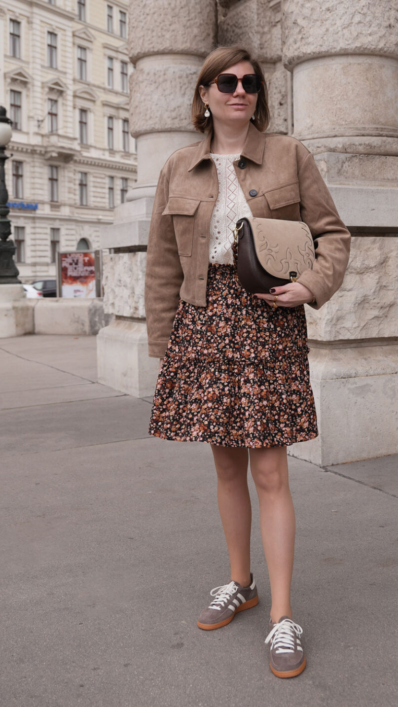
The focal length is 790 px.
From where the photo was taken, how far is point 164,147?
7.07 metres

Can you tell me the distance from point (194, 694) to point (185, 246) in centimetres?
132

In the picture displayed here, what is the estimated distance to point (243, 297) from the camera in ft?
8.27

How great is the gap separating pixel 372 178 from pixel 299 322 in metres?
2.51

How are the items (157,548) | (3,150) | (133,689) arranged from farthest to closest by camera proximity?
(3,150), (157,548), (133,689)

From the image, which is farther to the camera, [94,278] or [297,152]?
[94,278]

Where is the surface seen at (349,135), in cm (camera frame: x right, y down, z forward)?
(94, -137, 485)

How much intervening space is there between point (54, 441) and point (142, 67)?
143 inches

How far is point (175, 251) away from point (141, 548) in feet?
4.31

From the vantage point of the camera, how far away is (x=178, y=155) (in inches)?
105

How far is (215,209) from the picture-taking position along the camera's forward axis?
2.57 m

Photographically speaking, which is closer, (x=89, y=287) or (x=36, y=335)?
(x=36, y=335)

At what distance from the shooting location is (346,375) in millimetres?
4489

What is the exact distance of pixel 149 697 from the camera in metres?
2.22

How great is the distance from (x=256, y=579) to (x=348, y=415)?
5.43ft

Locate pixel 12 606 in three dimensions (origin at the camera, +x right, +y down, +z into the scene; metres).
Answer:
(-0.64, 0.86, 2.83)

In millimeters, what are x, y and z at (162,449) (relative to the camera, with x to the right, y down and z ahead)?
(-218, 588, 4968)

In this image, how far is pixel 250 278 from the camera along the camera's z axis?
2316 millimetres

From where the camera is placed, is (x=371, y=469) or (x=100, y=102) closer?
(x=371, y=469)

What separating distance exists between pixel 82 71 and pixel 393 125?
48.7 m

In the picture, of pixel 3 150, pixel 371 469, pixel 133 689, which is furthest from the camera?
pixel 3 150

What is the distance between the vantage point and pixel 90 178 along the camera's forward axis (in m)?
49.9

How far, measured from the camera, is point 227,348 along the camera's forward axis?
8.30 feet
